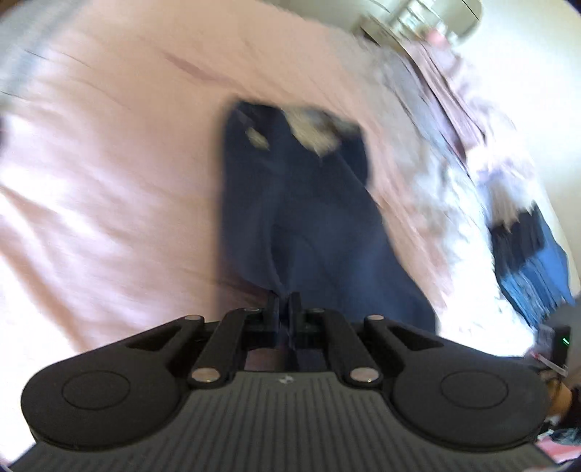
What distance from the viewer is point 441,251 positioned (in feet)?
1.775

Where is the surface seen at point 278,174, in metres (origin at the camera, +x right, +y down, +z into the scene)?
(-0.010, -0.083, 0.367)

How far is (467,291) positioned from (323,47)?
0.859m

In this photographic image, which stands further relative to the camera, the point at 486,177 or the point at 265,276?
the point at 486,177

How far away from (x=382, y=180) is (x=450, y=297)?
0.968 feet

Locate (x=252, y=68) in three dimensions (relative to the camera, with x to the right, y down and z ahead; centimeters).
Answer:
(-7.8, -38.3, 53.8)

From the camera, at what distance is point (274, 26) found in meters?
0.688

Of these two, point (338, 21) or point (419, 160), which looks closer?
point (419, 160)

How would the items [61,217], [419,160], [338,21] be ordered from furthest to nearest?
[338,21] > [419,160] > [61,217]

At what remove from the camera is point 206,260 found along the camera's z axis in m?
0.317

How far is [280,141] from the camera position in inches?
15.85

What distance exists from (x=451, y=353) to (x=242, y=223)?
0.917ft

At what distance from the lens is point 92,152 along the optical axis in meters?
0.304

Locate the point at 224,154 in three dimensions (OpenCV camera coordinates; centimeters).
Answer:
(-8.9, -11.7, 37.4)

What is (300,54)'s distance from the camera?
0.669m

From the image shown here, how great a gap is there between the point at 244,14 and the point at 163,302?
2.885 ft

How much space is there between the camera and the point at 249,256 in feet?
0.977

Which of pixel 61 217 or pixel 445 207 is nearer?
pixel 61 217

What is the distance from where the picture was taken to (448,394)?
0.047 metres

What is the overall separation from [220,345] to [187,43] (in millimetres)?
670

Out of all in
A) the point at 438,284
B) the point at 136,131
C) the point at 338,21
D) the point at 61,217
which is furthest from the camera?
the point at 338,21

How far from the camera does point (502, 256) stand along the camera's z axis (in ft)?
2.123

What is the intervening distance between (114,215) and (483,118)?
41.89 inches
